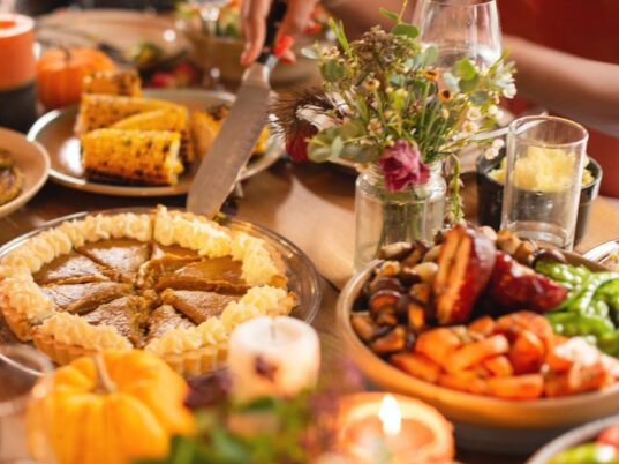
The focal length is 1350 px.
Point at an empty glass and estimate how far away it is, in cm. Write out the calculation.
Location: (544, 179)
Endpoints: (541, 241), (548, 117)
Size in pixels = sqrt((548 - 541)**2 + (241 - 117)**2) = 124 px
Real size ~ 10.6 cm
Depth = focal length * real size / size in pixels = 1350 * 10.6 / 124 = 115.4 cm
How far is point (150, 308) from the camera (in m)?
1.15
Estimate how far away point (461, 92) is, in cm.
106.6
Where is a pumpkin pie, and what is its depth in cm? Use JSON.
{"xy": [140, 287], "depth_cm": 117.3}
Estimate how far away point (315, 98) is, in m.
1.13
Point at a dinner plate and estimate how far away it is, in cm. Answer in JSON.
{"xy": [0, 332], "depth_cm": 113.2}
